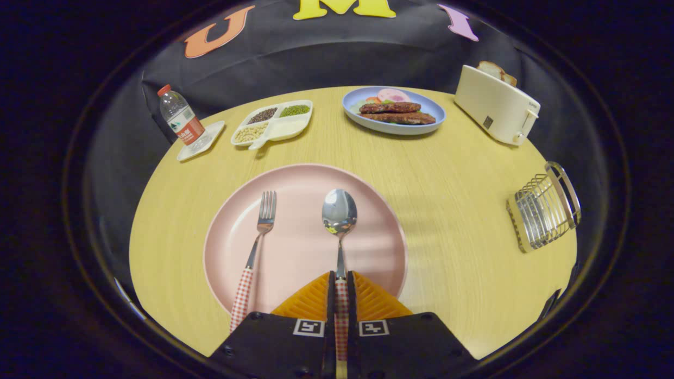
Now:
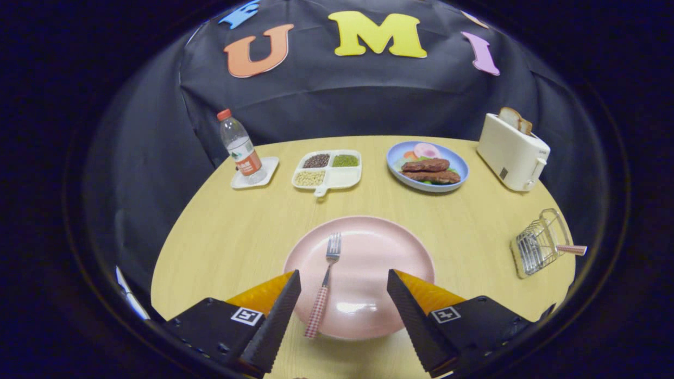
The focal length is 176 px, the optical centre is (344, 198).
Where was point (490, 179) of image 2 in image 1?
[472, 128]
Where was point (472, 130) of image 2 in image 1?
[448, 86]
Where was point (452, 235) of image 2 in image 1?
[430, 187]
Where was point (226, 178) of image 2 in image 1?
[175, 153]
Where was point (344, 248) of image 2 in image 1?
[280, 211]
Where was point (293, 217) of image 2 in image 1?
[229, 179]
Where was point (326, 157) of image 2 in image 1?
[274, 110]
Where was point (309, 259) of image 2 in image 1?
[239, 223]
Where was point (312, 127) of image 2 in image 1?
[266, 88]
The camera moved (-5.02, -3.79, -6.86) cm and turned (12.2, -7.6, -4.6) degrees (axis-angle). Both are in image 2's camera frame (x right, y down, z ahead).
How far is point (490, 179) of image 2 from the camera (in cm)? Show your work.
Match in image 1: (472, 128)
Lens distortion: too large to triangulate
Estimated depth: about 35.3 cm
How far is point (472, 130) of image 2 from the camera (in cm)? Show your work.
Match in image 1: (448, 86)
Lens distortion: too large to triangulate
Estimated depth: about 58.7 cm
